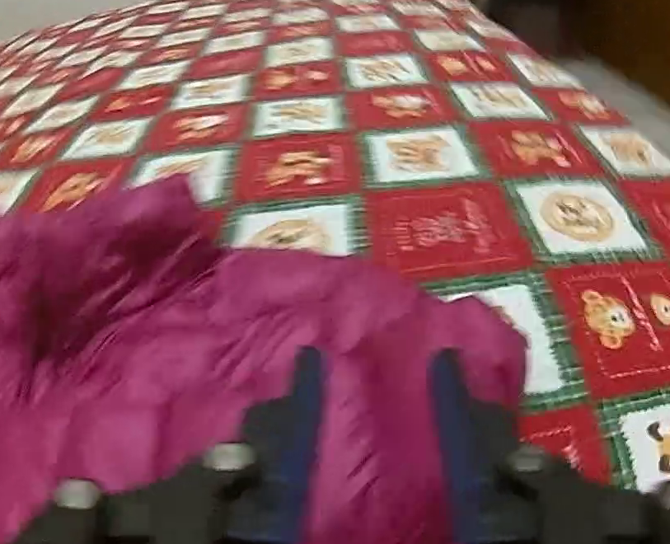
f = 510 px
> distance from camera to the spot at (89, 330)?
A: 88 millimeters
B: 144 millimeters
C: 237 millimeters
C
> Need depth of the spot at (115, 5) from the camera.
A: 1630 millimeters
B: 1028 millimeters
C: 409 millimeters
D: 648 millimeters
A
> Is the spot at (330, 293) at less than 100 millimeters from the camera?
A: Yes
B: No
B
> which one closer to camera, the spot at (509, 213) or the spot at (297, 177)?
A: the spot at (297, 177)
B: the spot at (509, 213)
B
